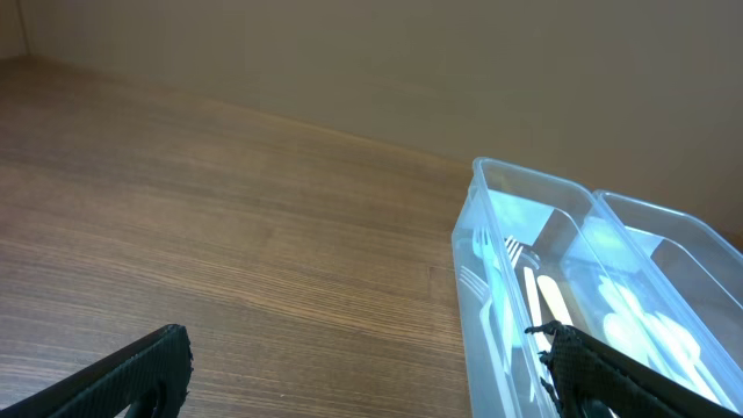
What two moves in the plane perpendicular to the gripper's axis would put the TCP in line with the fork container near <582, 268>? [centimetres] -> Shift 22.0 centimetres right and 15.7 centimetres down.
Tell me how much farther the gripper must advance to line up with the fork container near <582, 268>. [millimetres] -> Approx. 257 millimetres.
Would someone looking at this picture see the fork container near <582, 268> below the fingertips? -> No.
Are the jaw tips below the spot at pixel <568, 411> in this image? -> No.
